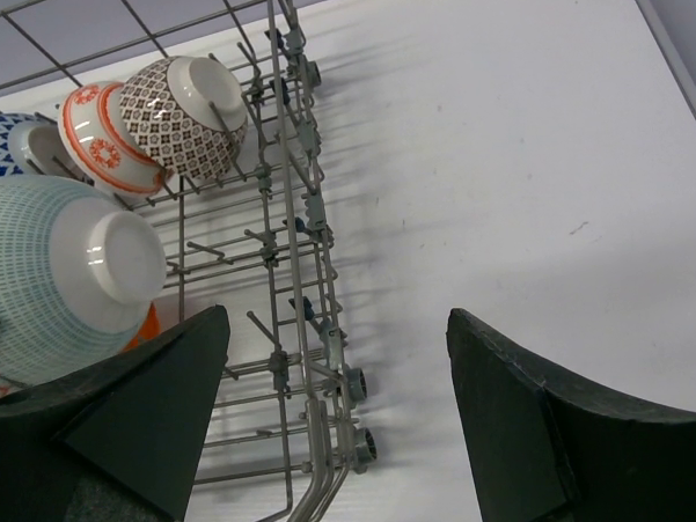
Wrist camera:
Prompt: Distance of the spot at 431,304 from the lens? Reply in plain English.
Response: From where the picture was taken, the spot at 431,304 is about 392 millimeters away.

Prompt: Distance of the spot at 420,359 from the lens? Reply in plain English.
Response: From where the picture was taken, the spot at 420,359 is about 378 millimeters away.

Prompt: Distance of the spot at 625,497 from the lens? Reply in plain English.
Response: From where the picture was taken, the spot at 625,497 is about 56 millimeters away.

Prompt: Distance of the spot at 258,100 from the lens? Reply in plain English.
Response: From where the picture was taken, the spot at 258,100 is about 475 millimeters away.

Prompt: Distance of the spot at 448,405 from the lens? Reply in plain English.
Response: From where the picture was taken, the spot at 448,405 is about 360 millimeters away.

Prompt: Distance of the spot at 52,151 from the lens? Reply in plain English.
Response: From where the picture was taken, the spot at 52,151 is about 423 millimeters away.

